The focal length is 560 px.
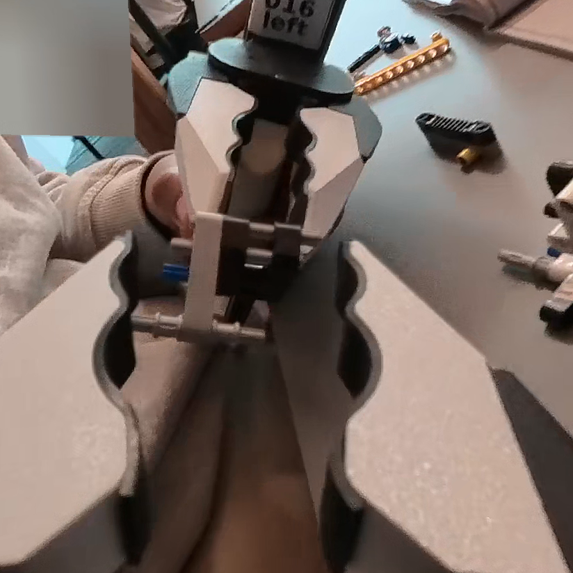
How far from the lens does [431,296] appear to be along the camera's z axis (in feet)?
0.777

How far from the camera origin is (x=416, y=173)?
1.008 ft

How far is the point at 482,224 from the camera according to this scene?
0.814 feet

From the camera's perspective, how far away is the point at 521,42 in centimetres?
33.3

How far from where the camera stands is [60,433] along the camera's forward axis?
76 millimetres

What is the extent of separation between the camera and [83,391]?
8.3 cm

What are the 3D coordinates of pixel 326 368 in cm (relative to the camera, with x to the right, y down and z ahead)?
(1.6, 3.6, 24.3)

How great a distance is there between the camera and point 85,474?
0.070 metres

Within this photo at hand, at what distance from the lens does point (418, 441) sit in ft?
0.261

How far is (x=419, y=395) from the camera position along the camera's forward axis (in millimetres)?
88
